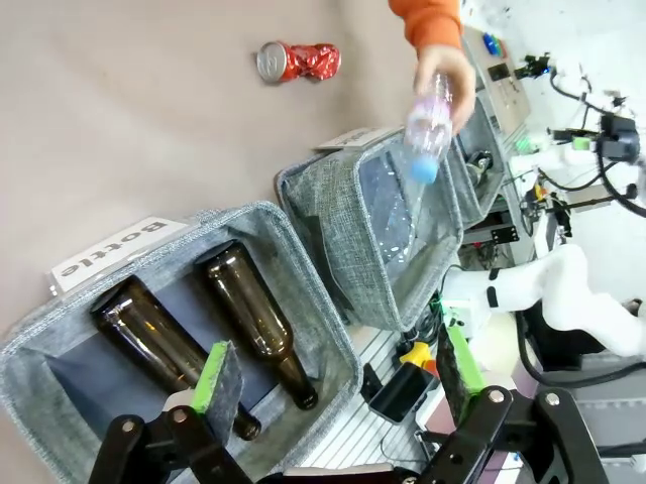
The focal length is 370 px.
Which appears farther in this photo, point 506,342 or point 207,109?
point 506,342

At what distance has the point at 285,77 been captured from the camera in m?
0.422

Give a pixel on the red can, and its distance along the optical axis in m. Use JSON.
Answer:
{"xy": [298, 61], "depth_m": 0.419}

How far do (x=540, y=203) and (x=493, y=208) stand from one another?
36.0cm

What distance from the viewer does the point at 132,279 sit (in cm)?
25.7

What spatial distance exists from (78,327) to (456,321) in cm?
89.2

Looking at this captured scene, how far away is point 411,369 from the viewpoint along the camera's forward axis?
707 millimetres

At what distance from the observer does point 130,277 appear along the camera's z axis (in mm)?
258

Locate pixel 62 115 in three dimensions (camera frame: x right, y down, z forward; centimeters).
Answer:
(-23.9, -12.1, 26.0)

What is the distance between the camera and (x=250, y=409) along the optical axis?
36.1cm

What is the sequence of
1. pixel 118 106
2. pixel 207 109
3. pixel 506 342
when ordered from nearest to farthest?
1. pixel 118 106
2. pixel 207 109
3. pixel 506 342

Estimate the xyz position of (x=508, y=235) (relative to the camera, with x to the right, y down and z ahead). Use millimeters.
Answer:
(1002, -64, 1810)

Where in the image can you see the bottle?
[429, 125]

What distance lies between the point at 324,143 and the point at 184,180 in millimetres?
223

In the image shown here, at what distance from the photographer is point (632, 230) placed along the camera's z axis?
7.741 feet

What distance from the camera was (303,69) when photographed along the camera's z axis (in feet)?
1.434

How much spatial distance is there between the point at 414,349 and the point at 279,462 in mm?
543

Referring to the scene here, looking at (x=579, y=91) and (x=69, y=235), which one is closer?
(x=69, y=235)

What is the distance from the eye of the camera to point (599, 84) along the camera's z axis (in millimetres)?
2127
